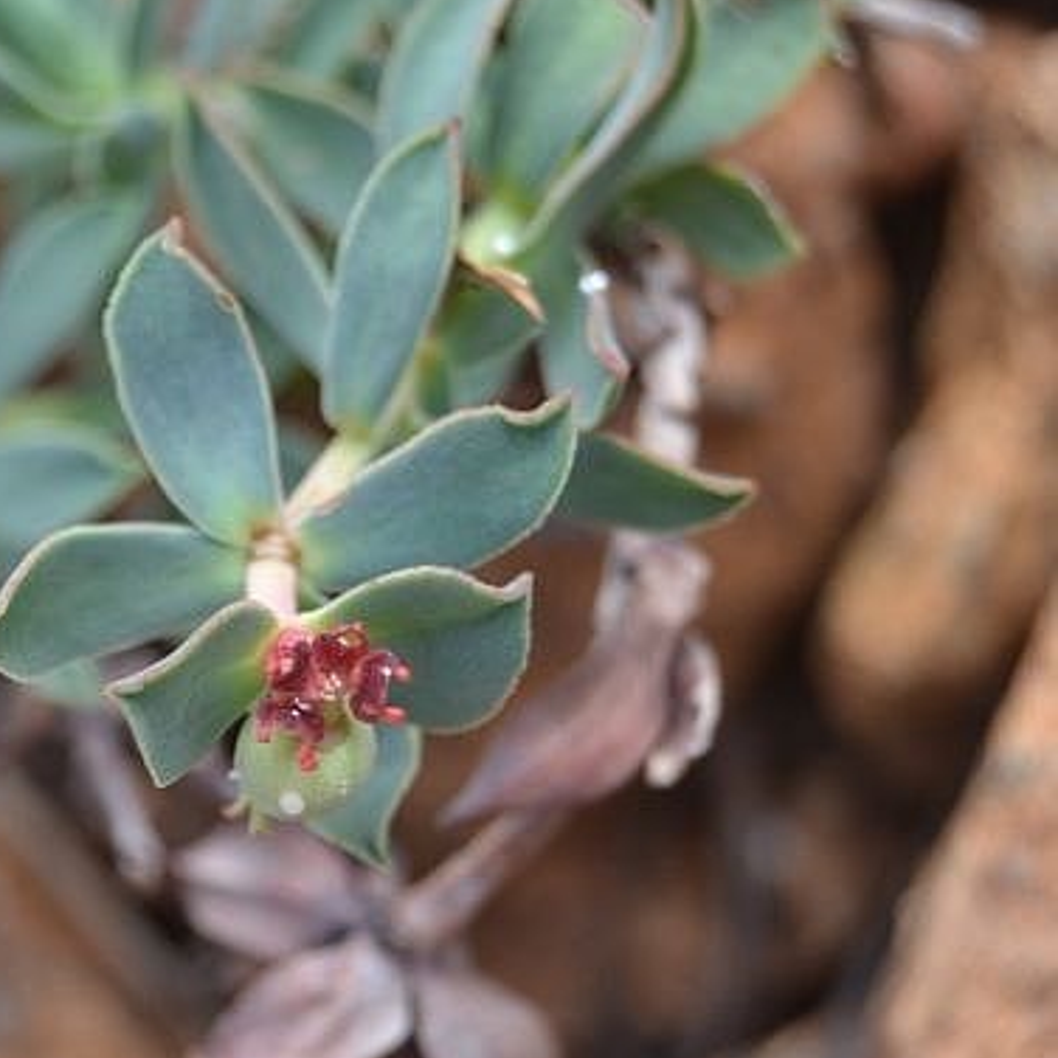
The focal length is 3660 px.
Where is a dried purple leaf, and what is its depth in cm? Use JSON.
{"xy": [597, 699], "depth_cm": 14.9}
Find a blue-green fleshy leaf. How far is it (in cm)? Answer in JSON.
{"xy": [195, 392], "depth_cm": 13.4}
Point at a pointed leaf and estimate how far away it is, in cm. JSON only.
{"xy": [620, 125], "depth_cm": 14.4}
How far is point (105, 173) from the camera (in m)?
0.169
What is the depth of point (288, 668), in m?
0.128
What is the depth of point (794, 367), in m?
0.185
